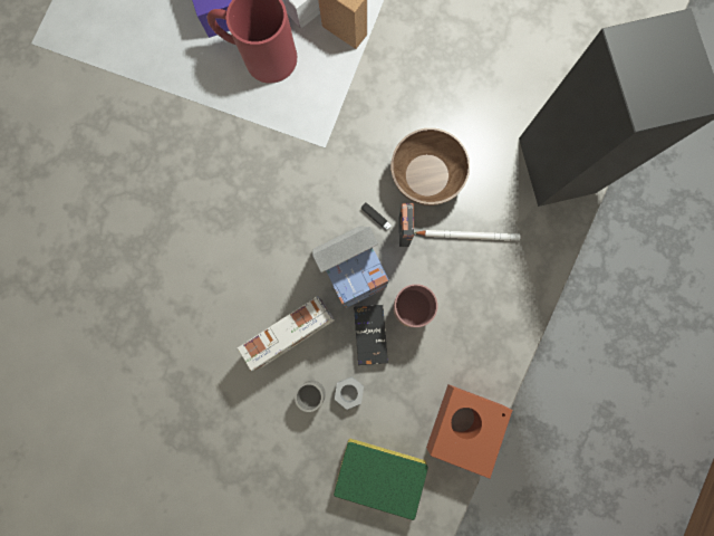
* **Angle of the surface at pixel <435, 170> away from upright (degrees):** 90
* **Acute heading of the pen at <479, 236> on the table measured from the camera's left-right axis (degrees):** 3
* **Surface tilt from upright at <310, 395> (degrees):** 90
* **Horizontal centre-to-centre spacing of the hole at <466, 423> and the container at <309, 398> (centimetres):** 18.0
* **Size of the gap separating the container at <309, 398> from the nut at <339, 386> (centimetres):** 1.2
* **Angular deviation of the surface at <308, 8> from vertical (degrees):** 0
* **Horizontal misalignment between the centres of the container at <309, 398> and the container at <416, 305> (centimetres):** 16.1
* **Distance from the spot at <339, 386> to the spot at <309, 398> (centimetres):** 4.1
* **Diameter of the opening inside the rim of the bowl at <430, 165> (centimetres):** 9.0
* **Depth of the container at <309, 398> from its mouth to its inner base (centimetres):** 2.7
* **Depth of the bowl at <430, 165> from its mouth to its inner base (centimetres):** 3.8
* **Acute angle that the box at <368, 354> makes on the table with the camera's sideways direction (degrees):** 86
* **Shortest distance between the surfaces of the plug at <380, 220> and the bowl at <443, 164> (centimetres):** 3.8
